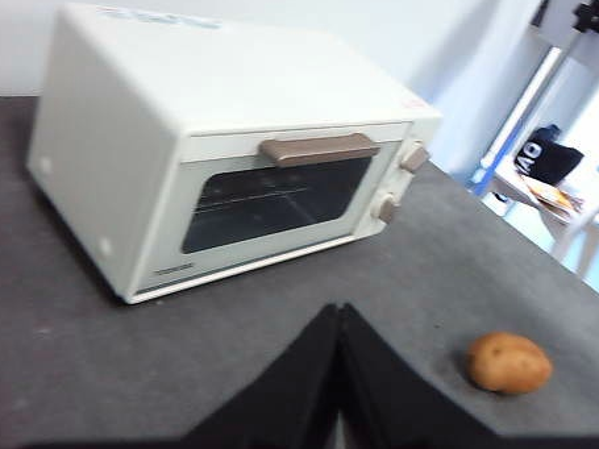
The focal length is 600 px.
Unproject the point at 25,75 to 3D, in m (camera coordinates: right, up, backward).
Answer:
(-0.336, 0.184, -0.757)

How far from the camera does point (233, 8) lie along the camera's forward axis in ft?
2.907

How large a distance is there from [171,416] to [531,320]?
503 millimetres

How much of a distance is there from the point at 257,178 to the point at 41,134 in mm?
218

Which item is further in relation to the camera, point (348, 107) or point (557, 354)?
point (557, 354)

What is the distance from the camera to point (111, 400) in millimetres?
476

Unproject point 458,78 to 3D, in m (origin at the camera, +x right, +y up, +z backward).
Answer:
(0.404, 0.372, -1.485)

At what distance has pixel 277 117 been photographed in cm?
49.5

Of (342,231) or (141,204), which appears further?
(342,231)

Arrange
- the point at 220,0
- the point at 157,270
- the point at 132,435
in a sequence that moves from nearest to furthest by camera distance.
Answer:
the point at 132,435 → the point at 157,270 → the point at 220,0

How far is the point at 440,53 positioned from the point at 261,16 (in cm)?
57.2

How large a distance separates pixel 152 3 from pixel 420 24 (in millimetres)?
633

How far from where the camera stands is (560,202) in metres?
1.965

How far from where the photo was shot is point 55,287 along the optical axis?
0.547 meters

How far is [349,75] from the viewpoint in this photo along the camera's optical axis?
2.136 ft

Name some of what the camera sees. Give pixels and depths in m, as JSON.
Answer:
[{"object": "oven", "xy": [229, 156], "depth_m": 0.476}, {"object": "small brown potato", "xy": [511, 362], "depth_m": 0.612}]

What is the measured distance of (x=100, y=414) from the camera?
1.527 ft

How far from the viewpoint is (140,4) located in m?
0.783
